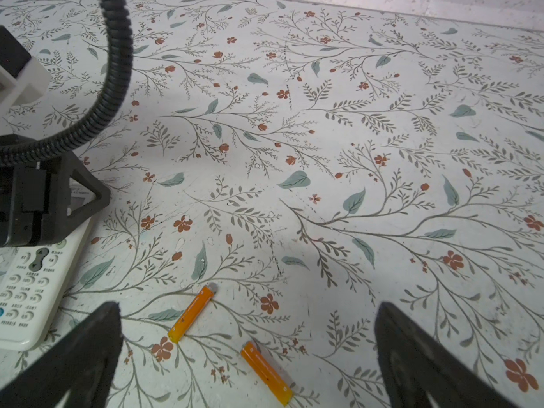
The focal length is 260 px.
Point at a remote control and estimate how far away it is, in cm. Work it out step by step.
Position in the image: (27, 288)
Edges: (8, 268), (62, 295)
Size in pixels = √((62 − 8)² + (295 − 268)²) = 60 px
Physical size ≈ 5.2 cm
Distance = focal length × physical size ÷ size in pixels = 260 × 5.2 ÷ 60 = 22.5 cm
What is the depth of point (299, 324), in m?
0.207
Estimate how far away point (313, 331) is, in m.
0.204
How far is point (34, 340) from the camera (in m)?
0.196
